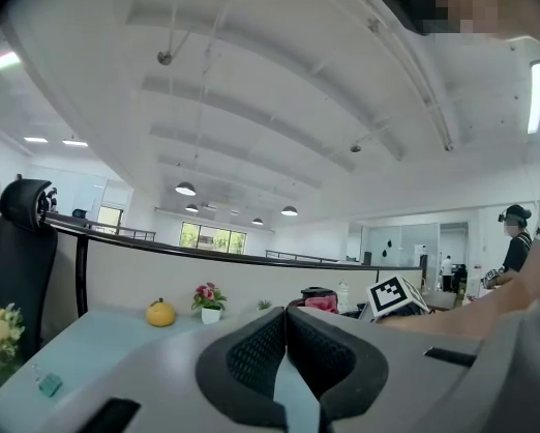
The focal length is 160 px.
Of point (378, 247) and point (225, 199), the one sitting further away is point (225, 199).
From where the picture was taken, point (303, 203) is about 5.74 m away.
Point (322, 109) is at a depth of 2.52 m.
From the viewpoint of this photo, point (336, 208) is 4.48 m away.
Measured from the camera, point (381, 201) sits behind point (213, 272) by 2.78 m.
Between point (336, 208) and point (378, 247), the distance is 1.99 m.
